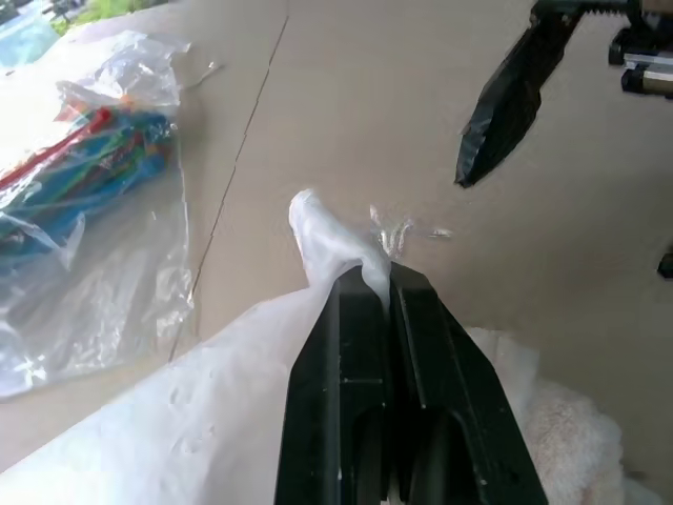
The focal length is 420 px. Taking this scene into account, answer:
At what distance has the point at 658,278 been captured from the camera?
0.18 metres

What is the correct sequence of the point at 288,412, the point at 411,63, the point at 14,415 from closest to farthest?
the point at 288,412 → the point at 14,415 → the point at 411,63

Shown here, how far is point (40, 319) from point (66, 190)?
0.288 feet

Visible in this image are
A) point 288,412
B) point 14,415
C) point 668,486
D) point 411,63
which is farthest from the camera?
point 411,63

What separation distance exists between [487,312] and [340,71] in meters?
0.25

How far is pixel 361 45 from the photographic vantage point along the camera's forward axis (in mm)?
361

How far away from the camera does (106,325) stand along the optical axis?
0.25 metres

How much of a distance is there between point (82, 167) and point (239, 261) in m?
0.14

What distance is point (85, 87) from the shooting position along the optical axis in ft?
1.24

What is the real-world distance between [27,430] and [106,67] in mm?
329

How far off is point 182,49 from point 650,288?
0.47 metres

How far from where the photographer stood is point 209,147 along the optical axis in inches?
13.29

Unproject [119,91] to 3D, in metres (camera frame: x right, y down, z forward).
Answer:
(-0.199, -0.149, 0.373)

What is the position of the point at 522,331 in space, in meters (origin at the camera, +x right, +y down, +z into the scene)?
(0.084, 0.035, 0.187)

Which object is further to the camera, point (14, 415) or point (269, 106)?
point (269, 106)

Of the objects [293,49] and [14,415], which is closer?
[14,415]

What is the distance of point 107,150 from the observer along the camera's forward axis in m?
0.30

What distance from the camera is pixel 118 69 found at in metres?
0.39

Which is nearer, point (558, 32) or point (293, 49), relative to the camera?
point (558, 32)

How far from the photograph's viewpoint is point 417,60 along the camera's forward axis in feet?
1.06

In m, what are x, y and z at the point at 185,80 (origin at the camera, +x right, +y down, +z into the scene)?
(-0.151, -0.174, 0.409)

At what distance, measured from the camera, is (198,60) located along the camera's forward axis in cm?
42.8

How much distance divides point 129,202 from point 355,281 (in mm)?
277
